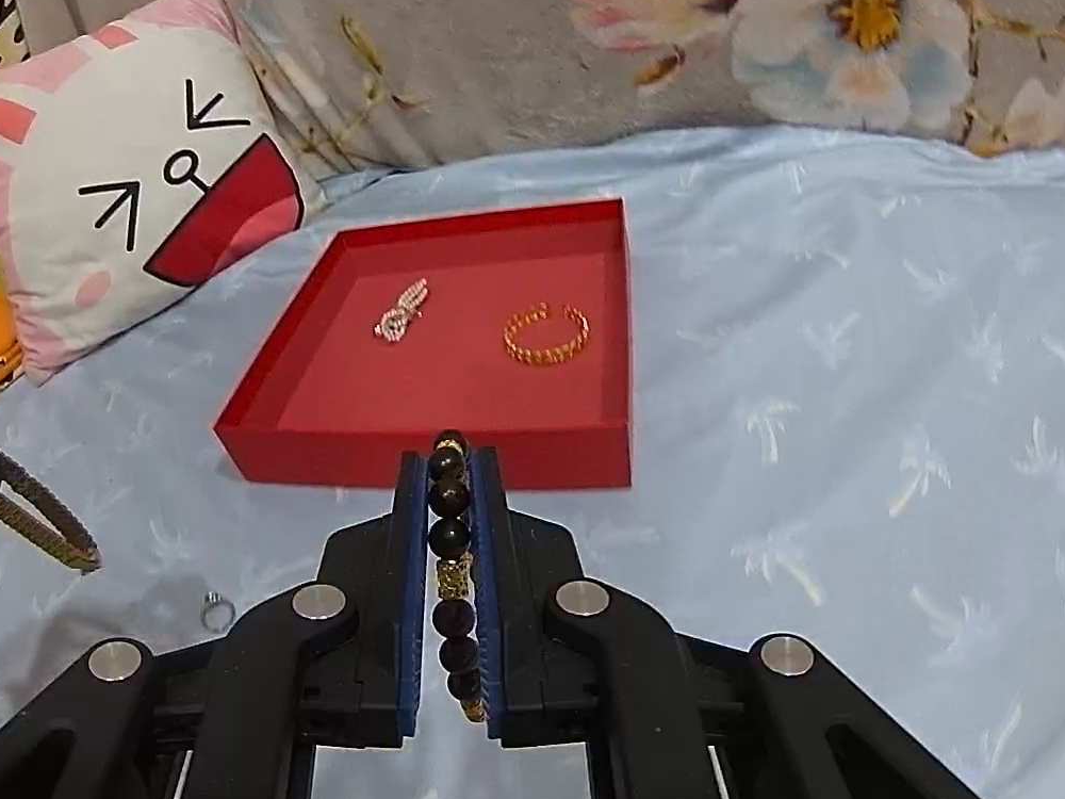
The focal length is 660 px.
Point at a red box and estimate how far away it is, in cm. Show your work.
Pixel: (330, 400)
Edges: (261, 347), (629, 344)
Apparent size = √((629 - 261)² + (347 - 344)²) = 368 px
True size ≈ 25.1 cm
Distance = focal length · true size / apparent size = 660 · 25.1 / 368 = 45.0 cm
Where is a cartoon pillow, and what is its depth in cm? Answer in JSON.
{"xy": [124, 163], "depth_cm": 57.5}
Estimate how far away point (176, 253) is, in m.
0.60
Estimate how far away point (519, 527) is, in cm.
9.4
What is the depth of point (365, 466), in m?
0.36
